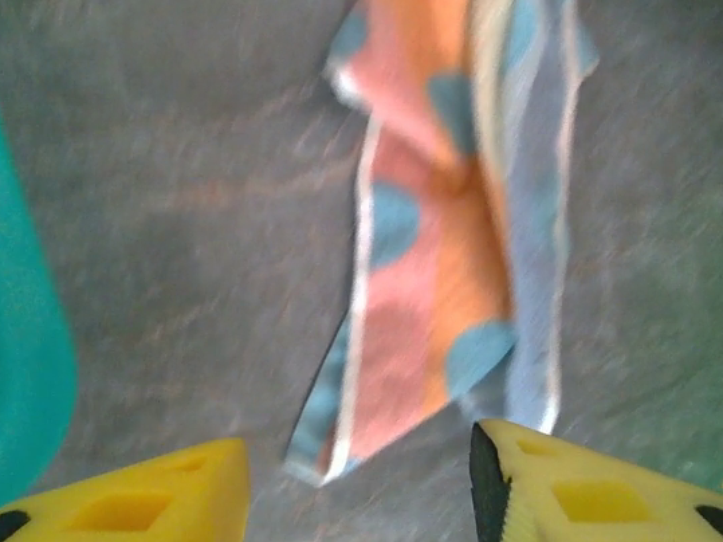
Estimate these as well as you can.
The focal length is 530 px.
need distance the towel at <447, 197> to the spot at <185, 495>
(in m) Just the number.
0.199
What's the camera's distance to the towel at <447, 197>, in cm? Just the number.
24.7
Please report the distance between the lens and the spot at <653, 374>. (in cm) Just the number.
32.0
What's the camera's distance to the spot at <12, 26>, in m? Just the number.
0.193
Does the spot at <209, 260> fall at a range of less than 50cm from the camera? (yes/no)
Yes.
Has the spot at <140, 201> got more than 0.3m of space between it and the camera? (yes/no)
No.
